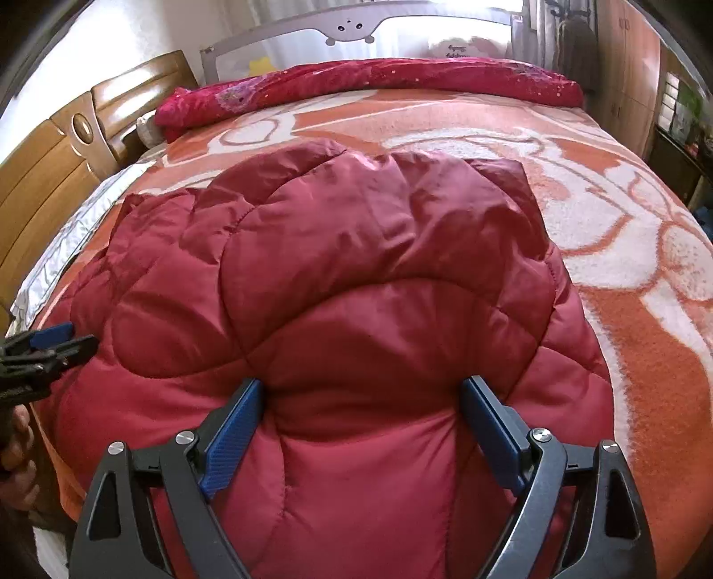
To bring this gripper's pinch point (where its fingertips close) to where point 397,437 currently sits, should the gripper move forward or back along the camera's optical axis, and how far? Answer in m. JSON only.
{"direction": "back", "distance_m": 0.030}

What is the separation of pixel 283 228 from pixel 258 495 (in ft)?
0.391

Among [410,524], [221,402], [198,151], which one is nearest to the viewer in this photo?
[410,524]

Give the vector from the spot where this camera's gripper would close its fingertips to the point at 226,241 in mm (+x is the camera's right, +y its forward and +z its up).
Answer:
(-73, 2, 71)

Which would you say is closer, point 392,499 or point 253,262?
point 392,499

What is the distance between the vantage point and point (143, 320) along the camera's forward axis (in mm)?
106

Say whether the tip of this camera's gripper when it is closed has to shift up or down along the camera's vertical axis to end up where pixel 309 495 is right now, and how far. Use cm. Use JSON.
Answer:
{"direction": "down", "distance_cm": 3.6}

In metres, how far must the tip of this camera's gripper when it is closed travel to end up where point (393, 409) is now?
0.028

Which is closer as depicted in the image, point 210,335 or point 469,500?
point 469,500

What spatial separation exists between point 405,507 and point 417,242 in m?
0.109

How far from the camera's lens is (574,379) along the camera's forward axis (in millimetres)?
94

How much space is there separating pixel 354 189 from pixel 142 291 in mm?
128

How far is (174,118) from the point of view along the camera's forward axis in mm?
774

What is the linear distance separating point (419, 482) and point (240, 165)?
0.235 m

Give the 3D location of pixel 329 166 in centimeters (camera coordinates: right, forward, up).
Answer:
(-2.1, 16.4, 9.2)

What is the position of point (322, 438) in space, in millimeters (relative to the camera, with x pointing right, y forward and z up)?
(-16, 102, -54)

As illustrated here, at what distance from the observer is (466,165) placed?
0.148 m

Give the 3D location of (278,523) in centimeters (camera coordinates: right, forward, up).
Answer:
(-3.2, 7.7, -8.3)

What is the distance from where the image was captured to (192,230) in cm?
14.0

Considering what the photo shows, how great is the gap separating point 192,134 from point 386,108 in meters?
0.788

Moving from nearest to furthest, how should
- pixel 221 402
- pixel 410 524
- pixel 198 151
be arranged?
pixel 410 524 < pixel 221 402 < pixel 198 151

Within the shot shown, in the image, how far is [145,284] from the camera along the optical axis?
4.62 inches

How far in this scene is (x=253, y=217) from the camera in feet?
0.454

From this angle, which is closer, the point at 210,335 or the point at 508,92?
the point at 210,335

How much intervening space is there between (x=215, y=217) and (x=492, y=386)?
177 mm

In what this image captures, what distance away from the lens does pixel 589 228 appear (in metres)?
0.239

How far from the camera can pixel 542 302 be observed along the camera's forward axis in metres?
0.110
